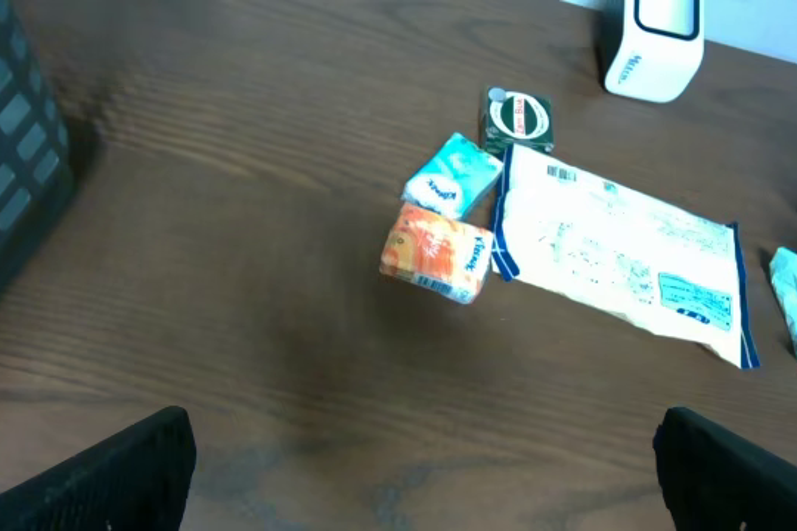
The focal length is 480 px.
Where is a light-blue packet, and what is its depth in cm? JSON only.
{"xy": [449, 185], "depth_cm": 37.0}
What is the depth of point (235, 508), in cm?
27.5
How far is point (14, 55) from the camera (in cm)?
24.5
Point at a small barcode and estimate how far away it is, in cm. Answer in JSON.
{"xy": [557, 171], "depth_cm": 38.3}
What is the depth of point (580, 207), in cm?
37.2
